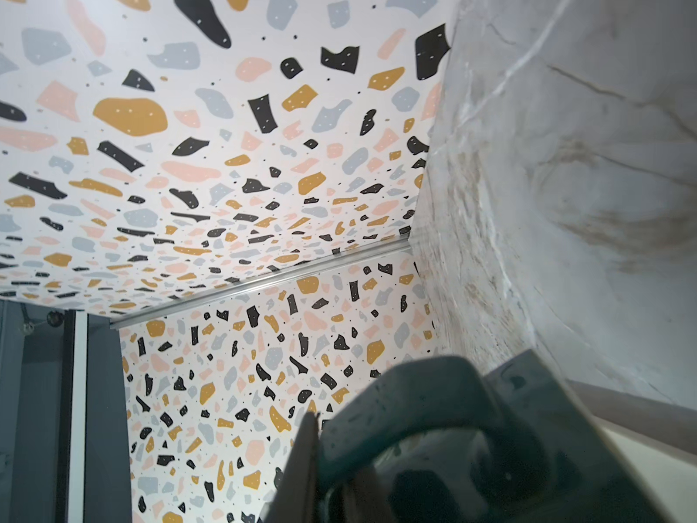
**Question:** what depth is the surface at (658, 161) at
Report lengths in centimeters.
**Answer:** That's 12cm.

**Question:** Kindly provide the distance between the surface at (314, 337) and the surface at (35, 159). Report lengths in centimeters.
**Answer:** roughly 65cm

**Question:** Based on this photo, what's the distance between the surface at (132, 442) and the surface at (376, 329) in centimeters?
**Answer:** Just about 79cm.

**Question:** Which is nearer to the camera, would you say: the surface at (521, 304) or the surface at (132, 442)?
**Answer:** The surface at (521, 304), it seems.

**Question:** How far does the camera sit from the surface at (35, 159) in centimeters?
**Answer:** Estimated at 31cm.

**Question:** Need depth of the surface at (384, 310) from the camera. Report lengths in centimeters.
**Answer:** Somewhere near 81cm.

